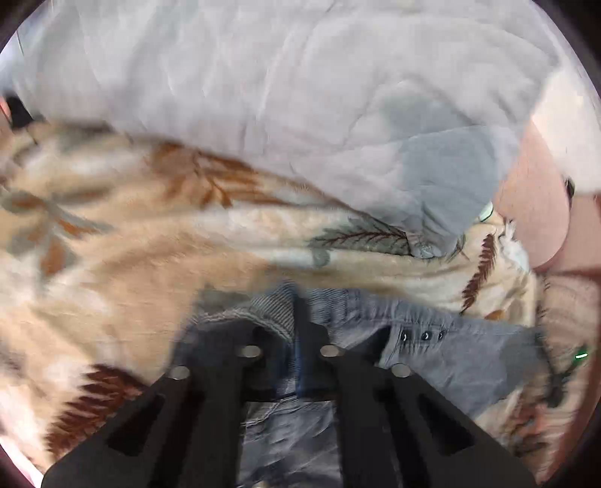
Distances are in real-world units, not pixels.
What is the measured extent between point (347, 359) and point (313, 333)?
0.073 ft

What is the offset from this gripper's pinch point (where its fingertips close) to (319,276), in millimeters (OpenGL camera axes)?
(26, 8, -72)

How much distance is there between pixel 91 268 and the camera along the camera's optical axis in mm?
142

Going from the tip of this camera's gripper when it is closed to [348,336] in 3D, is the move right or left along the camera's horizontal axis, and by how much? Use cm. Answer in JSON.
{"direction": "right", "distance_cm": 4.4}

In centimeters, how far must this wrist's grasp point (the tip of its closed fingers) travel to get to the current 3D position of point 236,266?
7.1

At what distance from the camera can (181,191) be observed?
181 mm

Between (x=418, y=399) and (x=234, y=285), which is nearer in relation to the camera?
(x=418, y=399)

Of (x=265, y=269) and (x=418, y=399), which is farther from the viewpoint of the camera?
(x=265, y=269)

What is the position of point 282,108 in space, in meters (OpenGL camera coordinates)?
(-0.004, 0.091, -0.133)

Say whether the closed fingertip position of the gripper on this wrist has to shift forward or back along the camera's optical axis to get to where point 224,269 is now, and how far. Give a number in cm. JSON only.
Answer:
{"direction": "forward", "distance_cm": 5.1}

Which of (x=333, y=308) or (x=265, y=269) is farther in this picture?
(x=265, y=269)

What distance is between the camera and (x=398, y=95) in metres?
0.119

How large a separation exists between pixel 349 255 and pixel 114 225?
0.712ft

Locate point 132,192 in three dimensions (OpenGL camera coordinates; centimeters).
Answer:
(-14.1, 4.8, -16.9)

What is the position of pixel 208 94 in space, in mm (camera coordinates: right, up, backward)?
(-56, 104, -127)

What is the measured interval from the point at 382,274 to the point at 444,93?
179 millimetres

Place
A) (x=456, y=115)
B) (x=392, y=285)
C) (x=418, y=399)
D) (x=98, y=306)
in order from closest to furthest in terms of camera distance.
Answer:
(x=418, y=399) → (x=456, y=115) → (x=98, y=306) → (x=392, y=285)

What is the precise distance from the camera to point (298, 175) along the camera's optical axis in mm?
184

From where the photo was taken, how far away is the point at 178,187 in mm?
181

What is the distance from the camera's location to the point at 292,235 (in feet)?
0.659

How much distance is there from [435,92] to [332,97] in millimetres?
79

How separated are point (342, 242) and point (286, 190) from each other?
7.0 cm

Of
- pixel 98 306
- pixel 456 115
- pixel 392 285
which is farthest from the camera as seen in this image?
pixel 392 285

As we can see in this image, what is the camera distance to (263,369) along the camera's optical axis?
0.078 m

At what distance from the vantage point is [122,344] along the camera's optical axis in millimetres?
139

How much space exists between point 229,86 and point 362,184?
0.397 feet

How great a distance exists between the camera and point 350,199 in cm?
18.8
